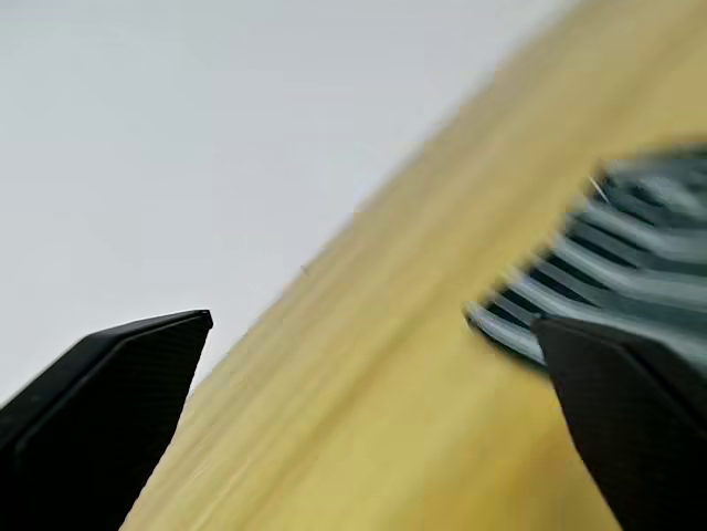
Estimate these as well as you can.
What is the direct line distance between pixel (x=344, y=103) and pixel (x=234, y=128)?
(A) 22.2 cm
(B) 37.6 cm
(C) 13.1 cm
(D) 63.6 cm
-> A
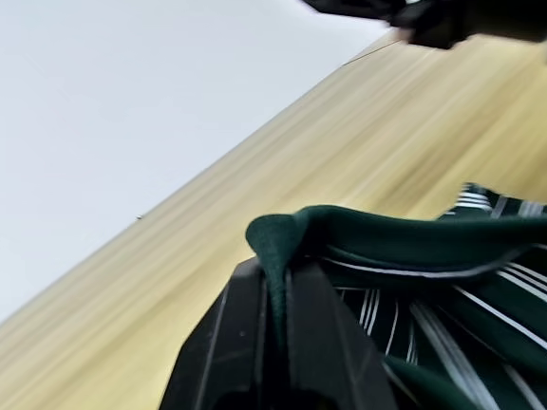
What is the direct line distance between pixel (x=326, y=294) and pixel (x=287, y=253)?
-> 1.7 cm
